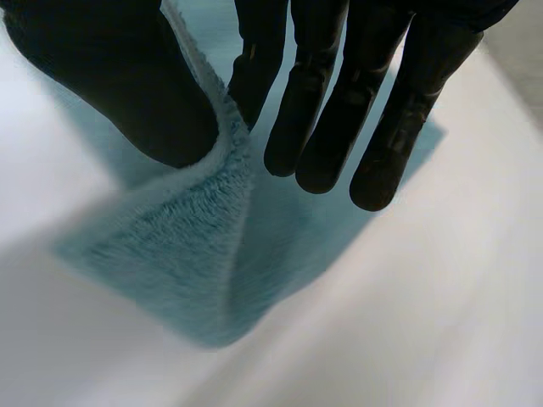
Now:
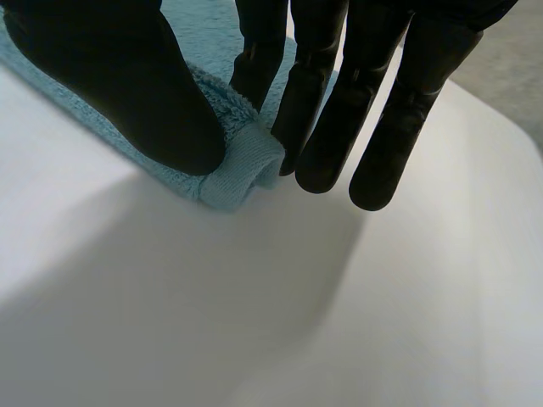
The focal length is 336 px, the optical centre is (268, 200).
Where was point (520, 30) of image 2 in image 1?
out of view
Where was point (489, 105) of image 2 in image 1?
out of view
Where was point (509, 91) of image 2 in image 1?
out of view
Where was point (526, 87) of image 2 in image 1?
out of view
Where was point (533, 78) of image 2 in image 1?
out of view
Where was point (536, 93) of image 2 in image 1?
out of view
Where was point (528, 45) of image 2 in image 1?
out of view
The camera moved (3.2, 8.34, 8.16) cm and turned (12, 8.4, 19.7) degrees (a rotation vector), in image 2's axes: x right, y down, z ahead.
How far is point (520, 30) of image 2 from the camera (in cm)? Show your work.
Same point in image 1: out of view, so can't triangulate
Estimated depth ≈ 48.3 cm
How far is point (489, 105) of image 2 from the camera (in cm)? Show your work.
Same point in image 1: out of view, so can't triangulate
Estimated depth ≈ 54.4 cm
